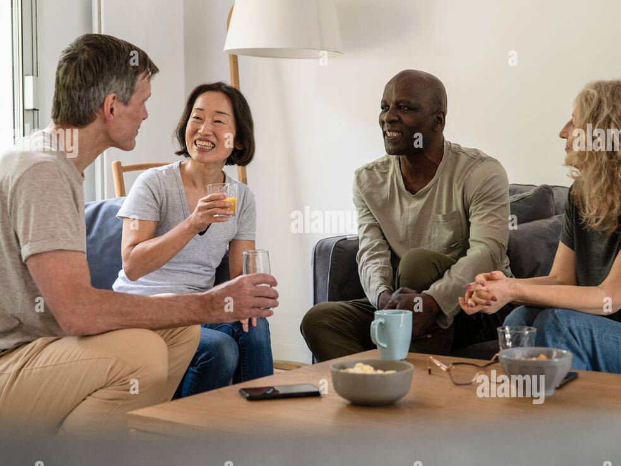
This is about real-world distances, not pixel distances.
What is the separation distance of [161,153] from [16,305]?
2615mm

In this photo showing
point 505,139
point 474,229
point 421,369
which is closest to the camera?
point 421,369

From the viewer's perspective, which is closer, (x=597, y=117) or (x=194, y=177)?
(x=597, y=117)

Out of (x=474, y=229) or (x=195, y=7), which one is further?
(x=195, y=7)

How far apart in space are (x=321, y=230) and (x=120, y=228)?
4.95 feet

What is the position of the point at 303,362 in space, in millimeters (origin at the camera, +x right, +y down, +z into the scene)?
(-32, 622, 3968)

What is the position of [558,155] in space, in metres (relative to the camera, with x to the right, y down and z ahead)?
(0.93, -0.29, 3.11)

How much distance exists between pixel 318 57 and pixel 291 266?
3.25 ft

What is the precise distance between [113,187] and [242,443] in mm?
2918

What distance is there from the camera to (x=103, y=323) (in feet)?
5.17

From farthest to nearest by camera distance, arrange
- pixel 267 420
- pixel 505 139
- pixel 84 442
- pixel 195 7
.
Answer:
pixel 195 7, pixel 505 139, pixel 267 420, pixel 84 442

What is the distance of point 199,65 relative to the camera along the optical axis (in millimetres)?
4297

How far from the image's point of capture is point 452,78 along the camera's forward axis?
3397mm

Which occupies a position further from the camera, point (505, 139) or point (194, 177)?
point (505, 139)

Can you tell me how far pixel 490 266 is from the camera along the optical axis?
235 cm

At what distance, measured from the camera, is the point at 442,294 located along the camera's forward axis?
225cm

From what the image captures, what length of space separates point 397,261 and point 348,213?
1.22 meters

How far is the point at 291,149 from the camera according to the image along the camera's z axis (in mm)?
3983

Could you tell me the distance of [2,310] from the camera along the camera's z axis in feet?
5.25

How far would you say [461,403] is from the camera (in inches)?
53.5

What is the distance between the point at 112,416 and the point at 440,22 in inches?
94.2

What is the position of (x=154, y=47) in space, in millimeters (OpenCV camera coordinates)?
(-774, -920, 4154)

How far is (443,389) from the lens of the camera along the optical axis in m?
1.46
